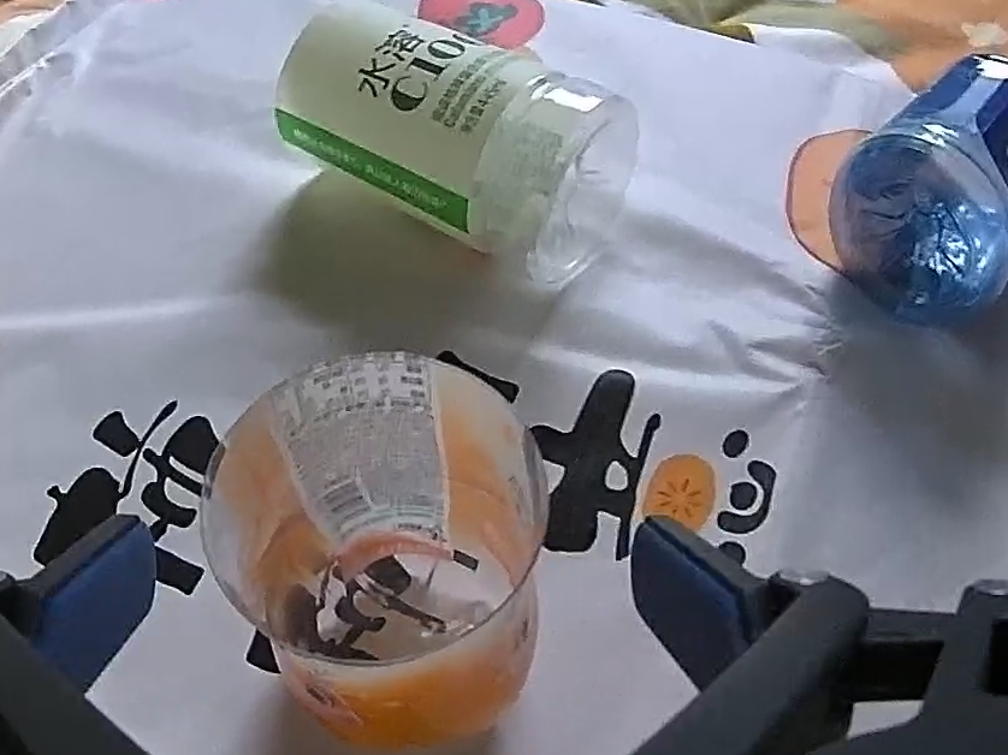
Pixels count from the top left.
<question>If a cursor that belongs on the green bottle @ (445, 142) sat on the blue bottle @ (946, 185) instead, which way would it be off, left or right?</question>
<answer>right</answer>
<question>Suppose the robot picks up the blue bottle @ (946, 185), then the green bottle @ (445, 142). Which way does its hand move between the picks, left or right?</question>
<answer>left</answer>
